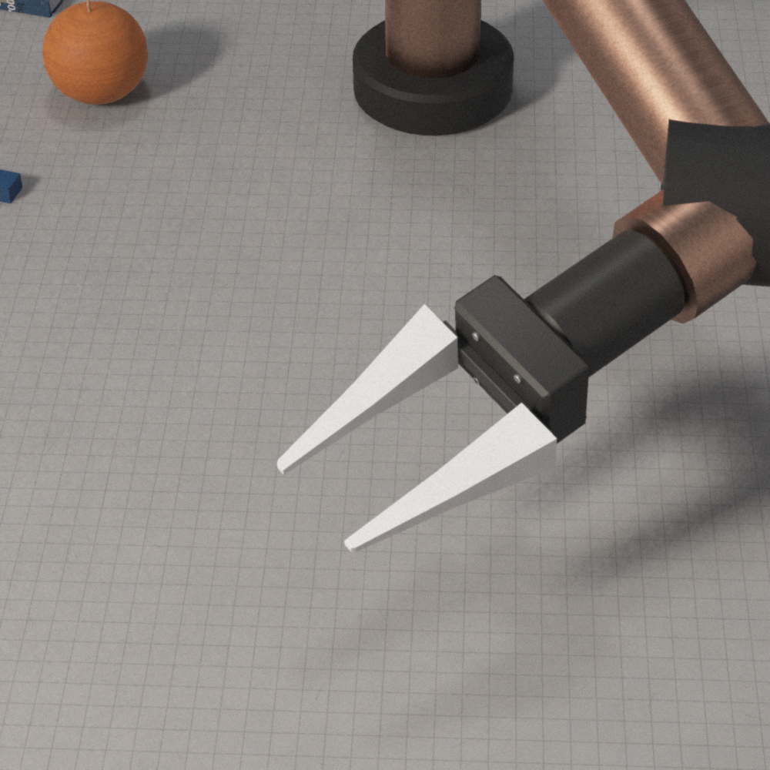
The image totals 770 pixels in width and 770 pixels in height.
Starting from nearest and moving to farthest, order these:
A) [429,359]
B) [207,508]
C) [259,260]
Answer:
[429,359], [207,508], [259,260]

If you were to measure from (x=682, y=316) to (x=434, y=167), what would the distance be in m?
0.348

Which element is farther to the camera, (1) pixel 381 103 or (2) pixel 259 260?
(1) pixel 381 103

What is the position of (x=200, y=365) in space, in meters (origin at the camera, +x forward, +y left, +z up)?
(1.215, 0.116, 0.012)

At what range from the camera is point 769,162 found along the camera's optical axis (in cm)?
103.4

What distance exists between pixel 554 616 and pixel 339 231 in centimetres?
35.8

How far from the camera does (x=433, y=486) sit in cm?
98.1

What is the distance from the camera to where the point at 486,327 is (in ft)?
3.295

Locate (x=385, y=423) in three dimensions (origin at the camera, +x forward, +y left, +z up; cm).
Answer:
(117.6, 0.0, -2.3)

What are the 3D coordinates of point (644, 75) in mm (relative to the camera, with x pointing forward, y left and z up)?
(1080, -145, 172)

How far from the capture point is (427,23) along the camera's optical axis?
134.5 cm

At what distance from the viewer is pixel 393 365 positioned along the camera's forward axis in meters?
1.017

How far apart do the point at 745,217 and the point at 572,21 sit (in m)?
0.169

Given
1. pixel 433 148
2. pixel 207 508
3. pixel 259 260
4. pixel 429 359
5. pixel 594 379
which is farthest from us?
pixel 433 148

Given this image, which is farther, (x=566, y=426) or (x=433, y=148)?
(x=433, y=148)

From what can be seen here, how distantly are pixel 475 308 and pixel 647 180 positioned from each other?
1.227 feet

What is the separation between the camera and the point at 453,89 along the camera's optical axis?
1.366 m

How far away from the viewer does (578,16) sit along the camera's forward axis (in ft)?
3.646

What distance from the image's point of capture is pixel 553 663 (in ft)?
3.415

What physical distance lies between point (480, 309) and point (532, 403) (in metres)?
0.056

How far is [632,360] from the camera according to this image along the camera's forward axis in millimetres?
1212

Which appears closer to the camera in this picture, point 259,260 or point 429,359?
point 429,359

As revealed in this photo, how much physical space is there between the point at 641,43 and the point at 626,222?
0.359 feet
